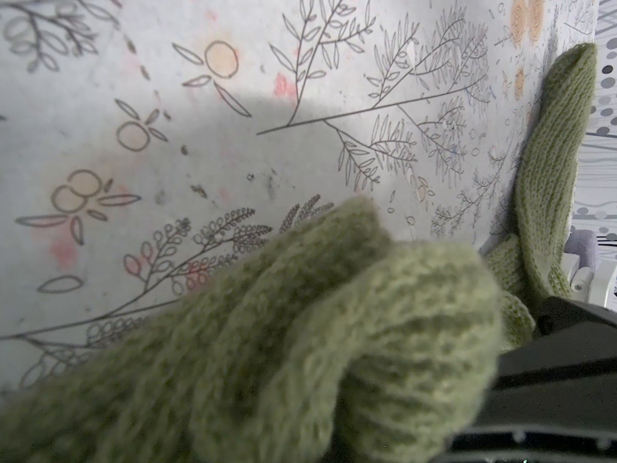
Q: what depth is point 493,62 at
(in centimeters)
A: around 18.4 centimeters
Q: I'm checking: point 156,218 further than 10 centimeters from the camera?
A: nope
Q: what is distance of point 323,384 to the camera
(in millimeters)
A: around 65 millimeters
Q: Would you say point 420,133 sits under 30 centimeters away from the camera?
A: yep
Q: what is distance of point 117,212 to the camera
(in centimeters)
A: around 6.2 centimeters
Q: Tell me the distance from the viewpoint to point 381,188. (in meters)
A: around 0.124 meters
